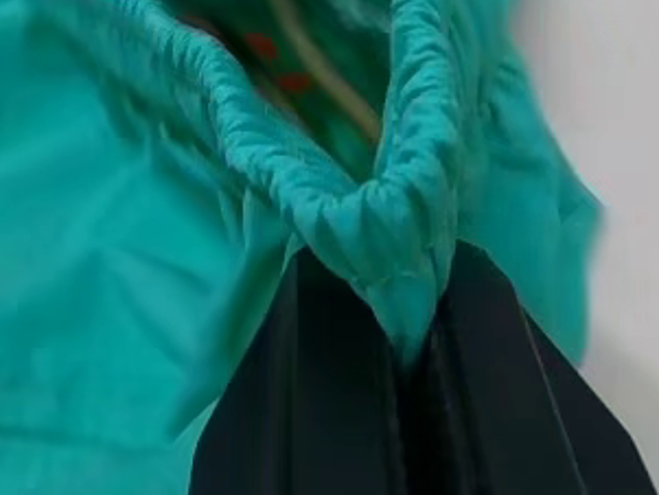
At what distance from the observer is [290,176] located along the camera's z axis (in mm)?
77

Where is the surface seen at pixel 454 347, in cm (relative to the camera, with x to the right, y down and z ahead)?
(1.0, 0.8, 7.0)

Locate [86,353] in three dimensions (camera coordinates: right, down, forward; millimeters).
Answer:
(-42, 18, 150)

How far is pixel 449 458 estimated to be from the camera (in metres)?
0.066

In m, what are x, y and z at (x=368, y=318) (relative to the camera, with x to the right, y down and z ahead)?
(0.003, 0.006, 0.070)

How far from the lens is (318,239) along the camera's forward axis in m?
0.071

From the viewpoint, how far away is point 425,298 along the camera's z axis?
0.237 feet

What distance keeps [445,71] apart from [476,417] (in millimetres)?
31

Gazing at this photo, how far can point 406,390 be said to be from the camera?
7.3cm

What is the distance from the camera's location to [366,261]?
70 millimetres

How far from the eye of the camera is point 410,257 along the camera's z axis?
7.1 cm

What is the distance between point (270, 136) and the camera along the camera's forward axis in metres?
0.083

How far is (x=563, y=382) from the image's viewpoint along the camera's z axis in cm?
7.0
